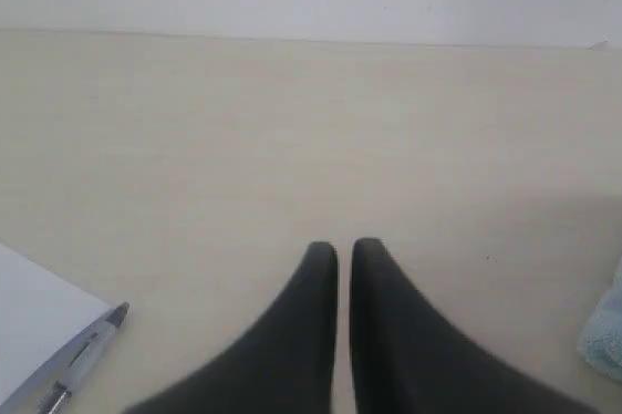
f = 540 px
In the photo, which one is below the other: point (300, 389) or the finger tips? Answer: point (300, 389)
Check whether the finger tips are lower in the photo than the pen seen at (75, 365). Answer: no
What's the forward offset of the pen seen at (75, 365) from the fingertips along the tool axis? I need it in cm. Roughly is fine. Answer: 13
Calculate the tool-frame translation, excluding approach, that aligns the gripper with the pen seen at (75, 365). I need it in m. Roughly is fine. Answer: left by 0.14, then down by 0.13
